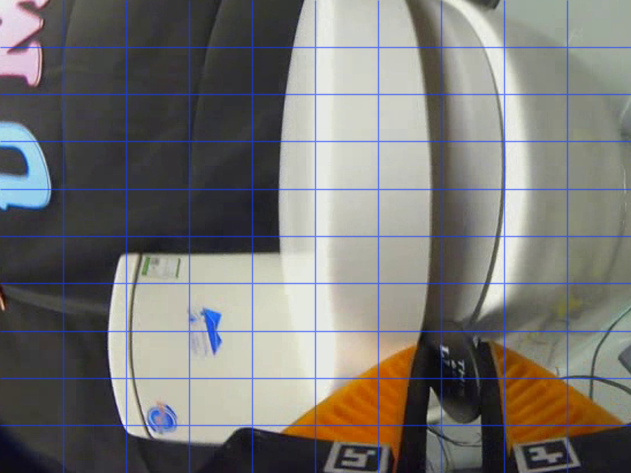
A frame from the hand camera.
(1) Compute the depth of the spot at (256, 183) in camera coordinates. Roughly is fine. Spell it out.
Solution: Nine hundred thirty-five millimetres
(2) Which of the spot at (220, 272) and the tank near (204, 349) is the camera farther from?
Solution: The spot at (220, 272)
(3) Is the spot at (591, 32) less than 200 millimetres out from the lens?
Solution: No
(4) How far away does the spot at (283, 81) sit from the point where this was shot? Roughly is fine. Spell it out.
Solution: Seven hundred thirty-two millimetres
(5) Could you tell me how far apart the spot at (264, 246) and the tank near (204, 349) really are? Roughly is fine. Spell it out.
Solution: Six hundred seventy-one millimetres
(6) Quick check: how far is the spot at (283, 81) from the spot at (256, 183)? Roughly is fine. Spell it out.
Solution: Three hundred four millimetres
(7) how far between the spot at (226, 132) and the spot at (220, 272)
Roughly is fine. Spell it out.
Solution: Four hundred seven millimetres
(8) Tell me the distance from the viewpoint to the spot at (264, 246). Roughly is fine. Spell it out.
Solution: One thousand one hundred thirty millimetres
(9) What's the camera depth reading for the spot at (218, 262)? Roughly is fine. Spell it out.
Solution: Five hundred seventy-two millimetres
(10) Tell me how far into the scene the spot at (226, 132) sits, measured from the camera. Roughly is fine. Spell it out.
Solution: Eight hundred ten millimetres
